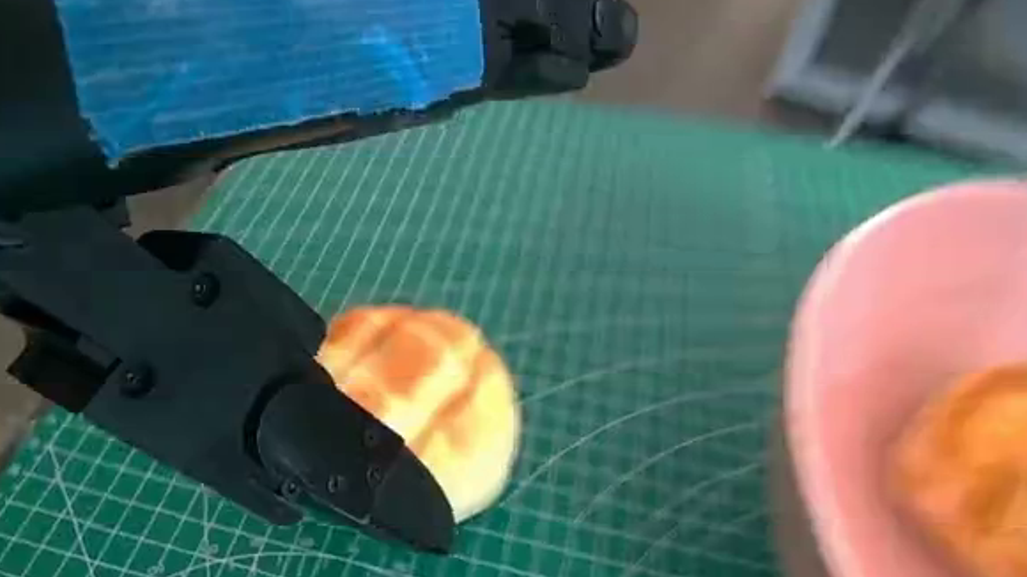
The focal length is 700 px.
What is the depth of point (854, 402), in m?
0.221
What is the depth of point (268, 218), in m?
0.327
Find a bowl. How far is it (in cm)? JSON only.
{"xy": [934, 294], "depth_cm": 22.3}
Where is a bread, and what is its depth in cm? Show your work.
Location: (422, 369)
Edge pixels: (363, 307), (509, 473)
Span in the image = √((509 − 363)² + (473 − 307)²) = 221 px
True span ≈ 7.2 cm
Distance = focal length × true span / span in the image = 700 × 7.2 / 221 = 22.8 cm
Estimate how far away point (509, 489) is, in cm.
23.8
